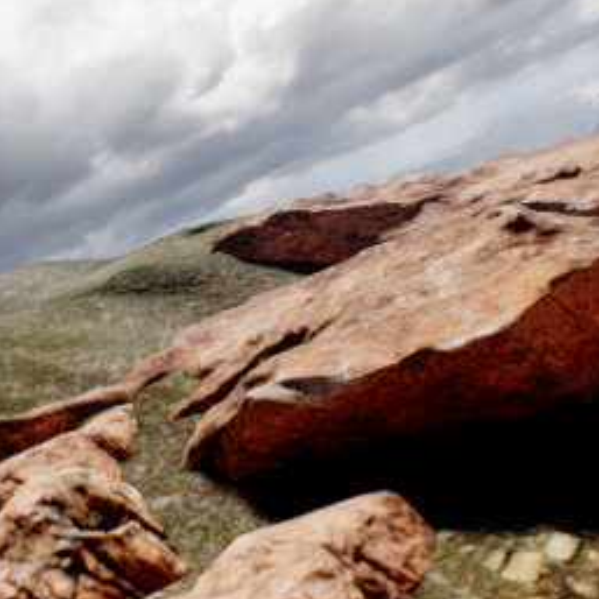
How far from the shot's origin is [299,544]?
129 feet

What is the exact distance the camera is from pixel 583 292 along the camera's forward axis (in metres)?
50.2

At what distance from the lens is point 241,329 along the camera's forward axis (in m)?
70.6

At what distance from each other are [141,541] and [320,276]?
4430 centimetres

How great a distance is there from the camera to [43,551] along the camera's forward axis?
37742 mm

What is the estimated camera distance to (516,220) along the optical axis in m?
68.0

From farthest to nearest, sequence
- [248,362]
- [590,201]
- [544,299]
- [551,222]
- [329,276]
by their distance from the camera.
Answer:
1. [329,276]
2. [590,201]
3. [551,222]
4. [248,362]
5. [544,299]

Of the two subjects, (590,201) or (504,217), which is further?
(590,201)

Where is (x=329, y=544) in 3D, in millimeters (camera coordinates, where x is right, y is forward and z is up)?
(962, 39235, -11950)

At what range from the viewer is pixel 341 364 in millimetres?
50609

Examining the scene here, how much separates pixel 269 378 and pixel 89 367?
83.6 feet

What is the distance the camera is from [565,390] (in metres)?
51.0

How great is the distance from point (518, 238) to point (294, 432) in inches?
1110

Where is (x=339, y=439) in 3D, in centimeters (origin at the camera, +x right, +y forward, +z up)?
(194, 5177, -904)

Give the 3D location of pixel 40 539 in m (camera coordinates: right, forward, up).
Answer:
(-13.73, 38.24, -12.65)

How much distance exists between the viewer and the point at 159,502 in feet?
162

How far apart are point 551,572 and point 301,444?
53.0ft

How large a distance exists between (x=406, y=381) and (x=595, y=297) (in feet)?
39.9

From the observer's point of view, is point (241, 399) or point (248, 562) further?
point (241, 399)

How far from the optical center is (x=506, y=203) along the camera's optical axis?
3155 inches

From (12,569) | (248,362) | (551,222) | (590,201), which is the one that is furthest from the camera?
(590,201)

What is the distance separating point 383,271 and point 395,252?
12.4ft

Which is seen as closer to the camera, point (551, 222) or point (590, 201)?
point (551, 222)
